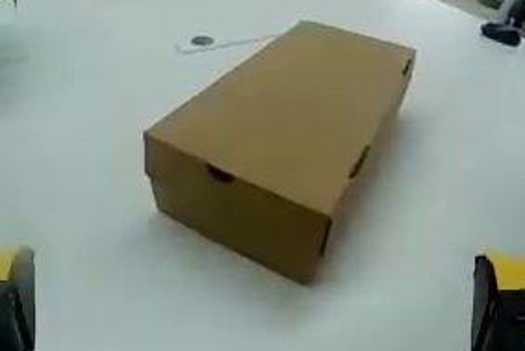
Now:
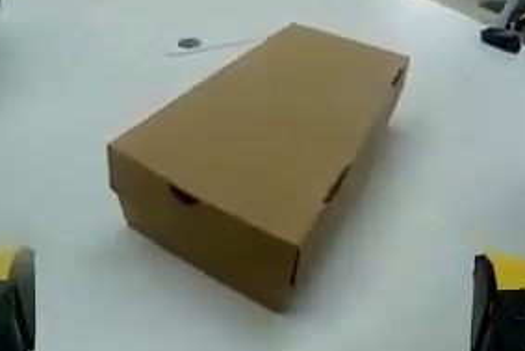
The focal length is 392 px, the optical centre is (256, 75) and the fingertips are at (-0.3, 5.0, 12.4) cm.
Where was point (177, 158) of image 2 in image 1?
[211, 141]
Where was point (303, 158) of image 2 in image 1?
[326, 140]
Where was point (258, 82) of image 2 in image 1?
[279, 74]
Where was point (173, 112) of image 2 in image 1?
[203, 101]
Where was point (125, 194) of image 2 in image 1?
[158, 178]
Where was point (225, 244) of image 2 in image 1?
[255, 222]
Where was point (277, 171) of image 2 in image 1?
[304, 152]
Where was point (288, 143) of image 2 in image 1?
[311, 128]
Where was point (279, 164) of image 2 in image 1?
[305, 145]
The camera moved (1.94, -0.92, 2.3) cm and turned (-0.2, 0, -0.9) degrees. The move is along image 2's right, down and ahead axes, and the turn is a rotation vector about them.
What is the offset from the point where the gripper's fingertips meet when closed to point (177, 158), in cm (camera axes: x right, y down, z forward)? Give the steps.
Same point in image 1: (211, 141)
Lens distortion: small
With the camera's turn undone = (211, 141) rotated by (0.2, 0, 0.9) degrees = (210, 139)
Disparity in x = 210 - 177 = 33 px
Pixels from centre = 210 - 256 = -46 px
Depth = (focal length × move right - pixels from centre × move ahead) / disparity = (392 × 1.94 - (-46) × 2.3) / 33 = (760.48 - (-105.8)) / 33 = 866.28 / 33 = 26.3 cm
Right of the camera ≈ -5.4 cm
Down from the camera ≈ 5.7 cm
Offset = (right, down, depth) - fingertips = (-5.4, 5.7, 26.3) - (-0.3, 5.0, 12.4) = (-5.1, 0.7, 13.9) cm
If I closed now, would that point be between the fingertips? no
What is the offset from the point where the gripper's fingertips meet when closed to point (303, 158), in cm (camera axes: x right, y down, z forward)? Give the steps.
Same point in image 1: (326, 140)
Lens distortion: small
With the camera's turn undone = (326, 140) rotated by (0.2, 0, 0.9) degrees = (325, 140)
Disparity in x = 325 - 303 = 22 px
Pixels from centre = 325 - 256 = 69 px
Depth = (focal length × move right - pixels from centre × move ahead) / disparity = (392 × 1.94 - 69 × 2.3) / 22 = (760.48 - 158.7) / 22 = 601.78 / 22 = 27.4 cm
Right of the camera ≈ 3.4 cm
Down from the camera ≈ 5.9 cm
Offset = (right, down, depth) - fingertips = (3.4, 5.9, 27.4) - (-0.3, 5.0, 12.4) = (3.7, 0.9, 15.0) cm
If I closed now, would that point be between the fingertips? no
